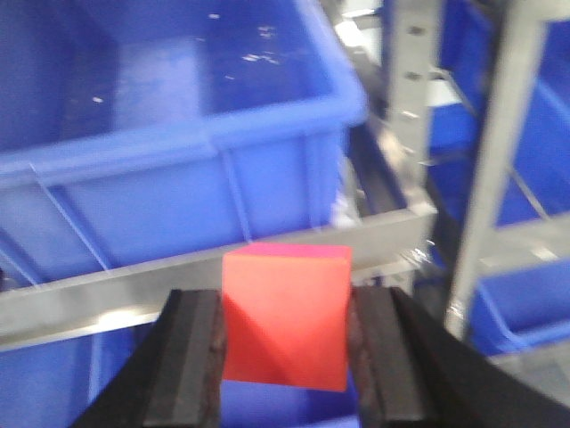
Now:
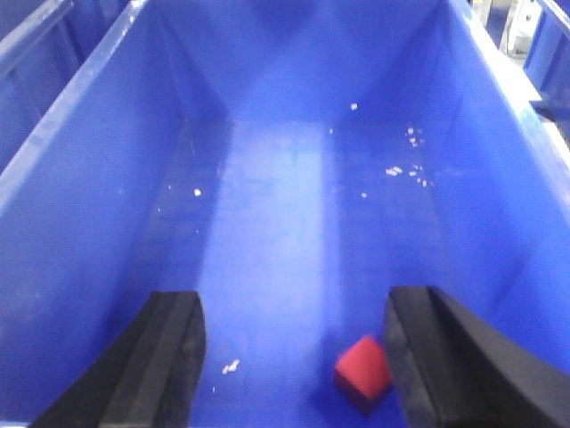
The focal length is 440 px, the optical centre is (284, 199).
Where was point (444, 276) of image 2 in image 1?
hidden
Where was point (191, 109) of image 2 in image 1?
[80, 40]
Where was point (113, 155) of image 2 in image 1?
[17, 65]
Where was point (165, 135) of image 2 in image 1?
[60, 60]
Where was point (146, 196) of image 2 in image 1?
[54, 105]
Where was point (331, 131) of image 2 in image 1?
[200, 39]
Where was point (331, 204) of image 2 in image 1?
[205, 88]
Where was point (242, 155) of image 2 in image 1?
[130, 68]
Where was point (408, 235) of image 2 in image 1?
[262, 96]
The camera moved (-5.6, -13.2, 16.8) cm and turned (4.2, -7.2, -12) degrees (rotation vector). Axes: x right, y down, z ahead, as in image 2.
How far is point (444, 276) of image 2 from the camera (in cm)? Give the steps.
Match in image 1: hidden, so can't triangulate
Depth ≈ 41.8 cm
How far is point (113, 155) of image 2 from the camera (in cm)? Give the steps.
Match in image 1: (17, 65)
Lens distortion: small
Without the rotation = (17, 65) rotated by (-4.2, 7.2, 12) degrees = (119, 64)
Shift in y = 64 - 155 = -91 px
Pixels from centre = 64 - 199 = -135 px
Depth = (focal length × move down - pixels from centre × move ahead) / shift = (440 × (-13.2) - (-135) × 16.8) / (-91) = (-5808 - (-2268)) / (-91) = -3540 / (-91) = 38.9 cm
